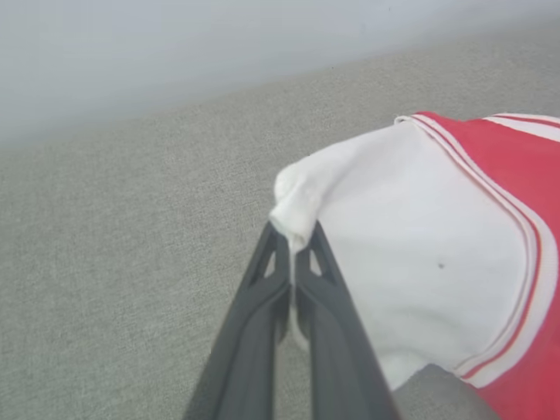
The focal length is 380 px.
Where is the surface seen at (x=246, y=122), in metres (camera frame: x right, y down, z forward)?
(-0.031, -0.081, 0.350)

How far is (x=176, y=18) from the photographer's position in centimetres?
44.0

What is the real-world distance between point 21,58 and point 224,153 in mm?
282

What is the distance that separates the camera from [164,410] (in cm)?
21.3

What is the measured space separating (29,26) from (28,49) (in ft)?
0.088

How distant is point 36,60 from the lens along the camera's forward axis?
0.429m

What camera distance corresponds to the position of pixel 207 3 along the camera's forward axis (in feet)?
1.434

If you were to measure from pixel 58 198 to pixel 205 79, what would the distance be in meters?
0.274

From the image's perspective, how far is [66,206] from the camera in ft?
0.994

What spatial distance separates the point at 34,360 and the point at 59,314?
1.13 inches

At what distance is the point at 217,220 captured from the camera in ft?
0.921

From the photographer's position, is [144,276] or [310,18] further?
[310,18]

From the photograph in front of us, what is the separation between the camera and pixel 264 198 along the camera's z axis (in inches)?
11.37

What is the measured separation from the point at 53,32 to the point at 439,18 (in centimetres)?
52.3

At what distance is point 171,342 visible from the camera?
233mm

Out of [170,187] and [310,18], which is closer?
[170,187]

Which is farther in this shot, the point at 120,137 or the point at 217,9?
the point at 217,9

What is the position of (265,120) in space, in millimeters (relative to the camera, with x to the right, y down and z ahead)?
(-14, -83, 348)

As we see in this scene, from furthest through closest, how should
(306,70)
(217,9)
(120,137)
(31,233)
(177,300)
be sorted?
(306,70) > (217,9) > (120,137) > (31,233) > (177,300)

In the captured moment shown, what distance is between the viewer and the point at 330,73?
392 millimetres

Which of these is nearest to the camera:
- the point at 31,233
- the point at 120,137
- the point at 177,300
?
the point at 177,300

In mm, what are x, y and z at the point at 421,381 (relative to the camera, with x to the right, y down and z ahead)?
(81, 98, 212)

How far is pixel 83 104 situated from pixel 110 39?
0.097m
